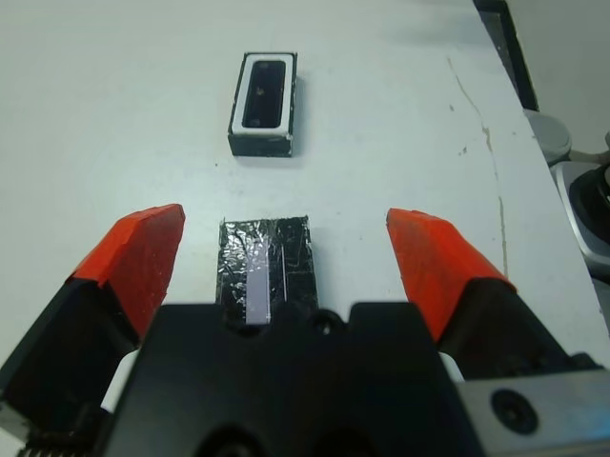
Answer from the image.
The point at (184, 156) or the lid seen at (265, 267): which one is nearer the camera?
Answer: The lid seen at (265, 267)
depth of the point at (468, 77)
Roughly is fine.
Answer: Around 27 centimetres
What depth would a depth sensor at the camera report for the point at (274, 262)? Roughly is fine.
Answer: Around 16 centimetres
